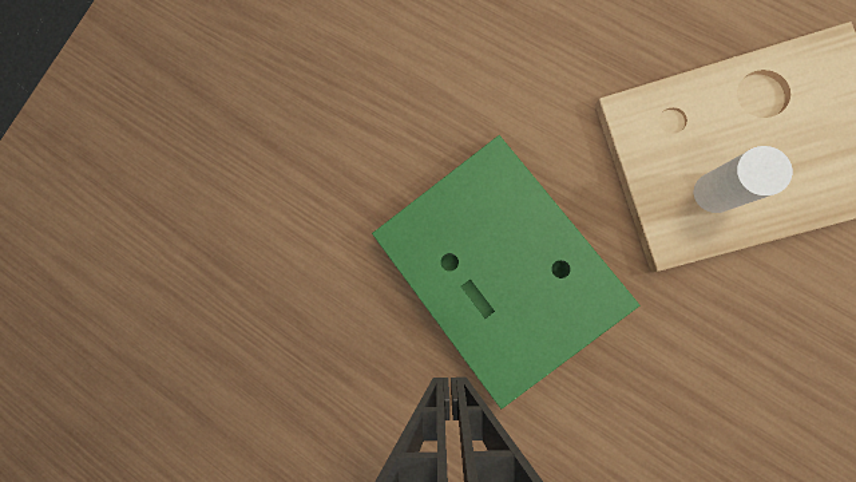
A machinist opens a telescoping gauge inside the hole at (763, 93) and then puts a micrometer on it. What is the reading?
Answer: 27 millimetres
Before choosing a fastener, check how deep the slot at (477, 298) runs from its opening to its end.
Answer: 7 millimetres
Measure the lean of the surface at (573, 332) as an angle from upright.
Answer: 90°
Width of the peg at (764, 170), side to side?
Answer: 23 millimetres
